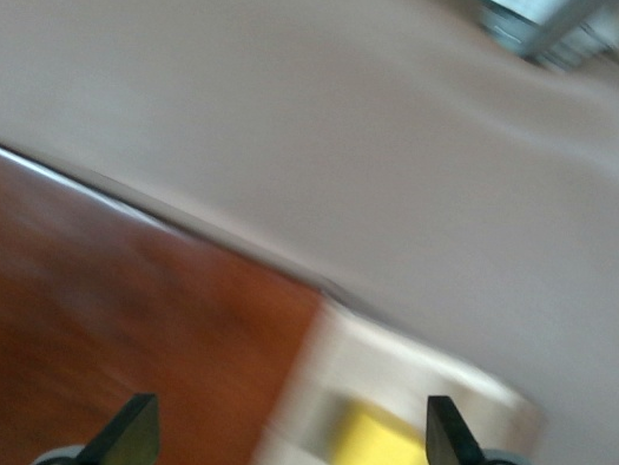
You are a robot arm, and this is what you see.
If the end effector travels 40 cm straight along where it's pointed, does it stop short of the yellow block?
No
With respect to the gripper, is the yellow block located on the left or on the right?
Right!
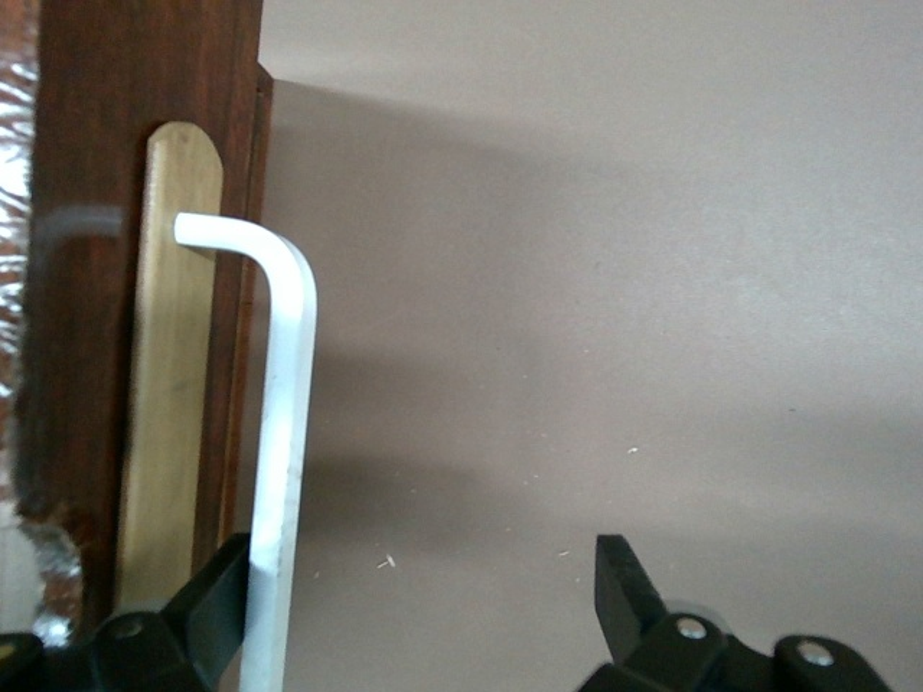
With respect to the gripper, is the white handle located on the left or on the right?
Left!
